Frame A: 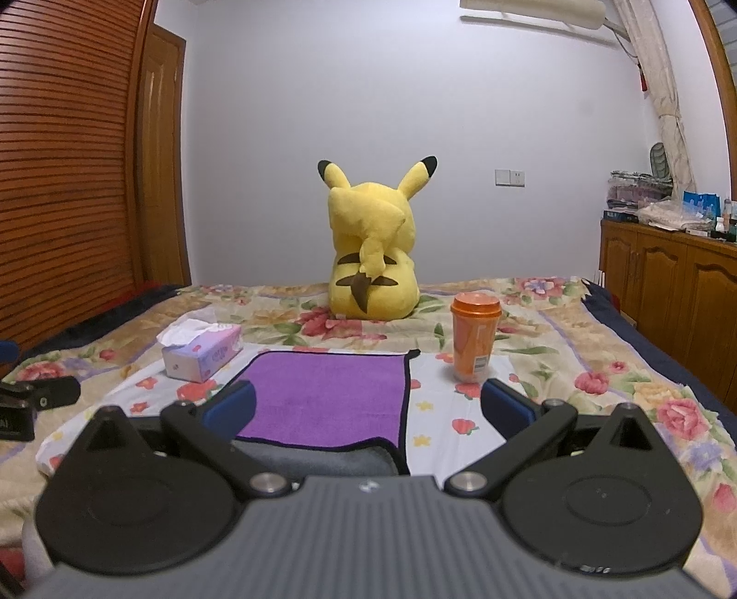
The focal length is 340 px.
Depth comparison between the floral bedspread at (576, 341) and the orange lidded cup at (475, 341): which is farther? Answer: It would be the floral bedspread.
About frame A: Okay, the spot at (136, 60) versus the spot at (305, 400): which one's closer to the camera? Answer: Looks like the spot at (305, 400).
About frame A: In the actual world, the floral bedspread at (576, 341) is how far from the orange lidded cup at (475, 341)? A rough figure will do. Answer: Roughly 0.36 m.
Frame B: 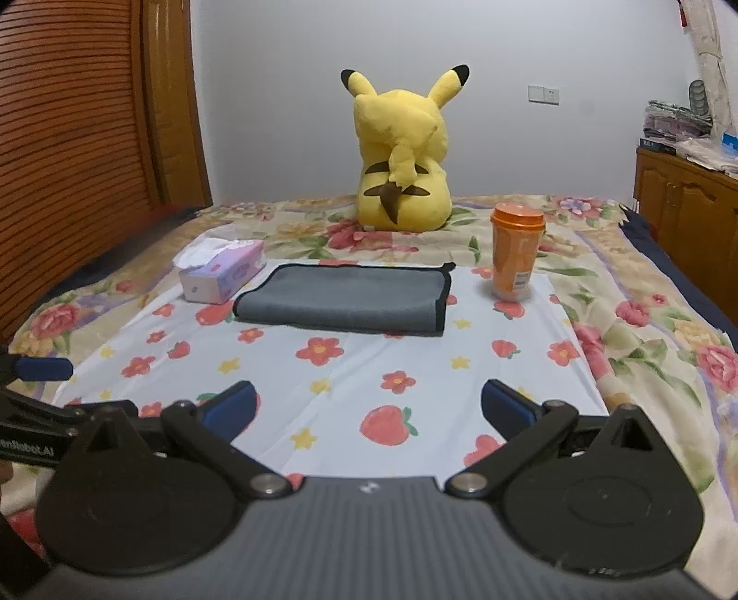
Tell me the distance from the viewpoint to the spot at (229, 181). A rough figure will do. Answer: Looks like 1.91 m.
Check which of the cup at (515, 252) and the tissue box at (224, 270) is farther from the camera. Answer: The tissue box is further away.
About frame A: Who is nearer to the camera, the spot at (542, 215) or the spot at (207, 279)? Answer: That's the spot at (542, 215).
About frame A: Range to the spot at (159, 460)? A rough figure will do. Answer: 0.05 m, roughly.
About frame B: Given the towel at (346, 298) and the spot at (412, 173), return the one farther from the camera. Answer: The spot at (412, 173) is the farther one.
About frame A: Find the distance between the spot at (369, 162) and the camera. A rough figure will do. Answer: Its depth is about 1.73 m.
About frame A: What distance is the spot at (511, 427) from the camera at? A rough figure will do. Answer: Roughly 0.10 m.
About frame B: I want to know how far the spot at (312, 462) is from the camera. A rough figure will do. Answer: Around 0.27 m.
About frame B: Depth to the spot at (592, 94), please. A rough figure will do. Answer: That's 1.25 m.
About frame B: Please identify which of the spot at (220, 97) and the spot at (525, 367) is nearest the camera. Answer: It's the spot at (525, 367).
